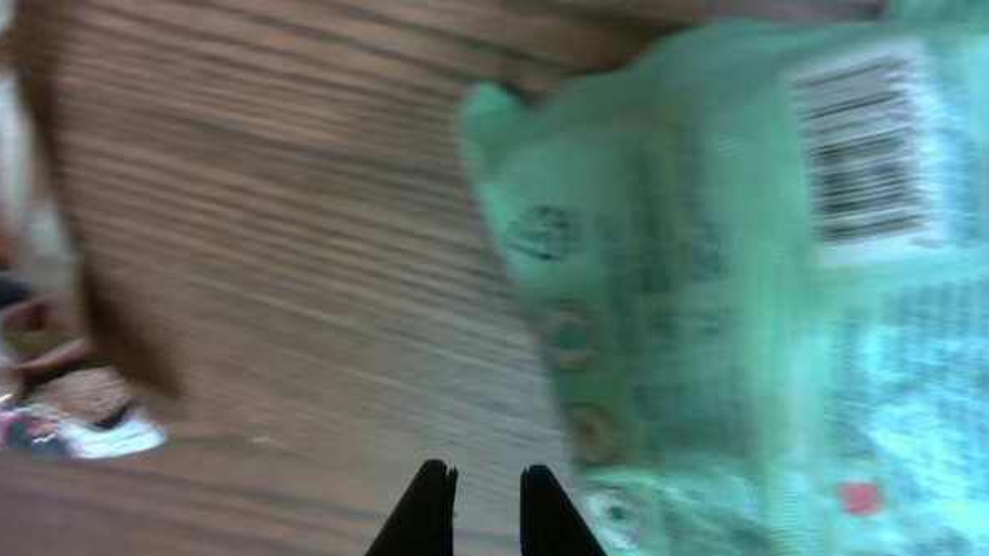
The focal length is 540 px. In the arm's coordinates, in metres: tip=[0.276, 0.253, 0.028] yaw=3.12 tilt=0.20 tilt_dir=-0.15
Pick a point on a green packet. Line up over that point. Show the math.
Green packet: pixel (755, 314)
Where the gripper would land: (531, 383)
Gap right in the image ≈ 0.038 m
Gap up in the image ≈ 0.034 m
Image right, in the arm's axes = (cos(yaw), sin(yaw)) = (cos(3.12), sin(3.12)) = (-1.000, 0.022)
Image up, in the arm's axes = (-sin(yaw), cos(yaw)) = (-0.022, -1.000)
Move = gap right × image right + gap up × image up = 0.038 × (-1.000, 0.022) + 0.034 × (-0.022, -1.000) = (-0.039, -0.033) m
Target = tip + move = (0.276, 0.253) + (-0.039, -0.033) = (0.237, 0.220) m
Distance to move = √((-0.039)² + (-0.033)²) = 0.051 m
Lined up already (within 0.02 m)? 0.051 ≥ 0.02, so no
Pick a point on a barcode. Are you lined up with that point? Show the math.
Barcode: pixel (872, 119)
Where the gripper would land: (531, 383)
Gap right in the image ≈ 0.050 m
Gap up in the image ≈ 0.063 m
Image right, in the arm's axes = (cos(yaw), sin(yaw)) = (cos(3.12), sin(3.12)) = (-1.000, 0.022)
Image up, in the arm's axes = (-sin(yaw), cos(yaw)) = (-0.022, -1.000)
Move = gap right × image right + gap up × image up = 0.050 × (-1.000, 0.022) + 0.063 × (-0.022, -1.000) = (-0.051, -0.062) m
Target = tip + move = (0.276, 0.253) + (-0.051, -0.062) = (0.225, 0.191) m
Distance to move = √((-0.051)² + (-0.062)²) = 0.080 m
Lined up (within 0.02 m)? 0.080 ≥ 0.02, so no
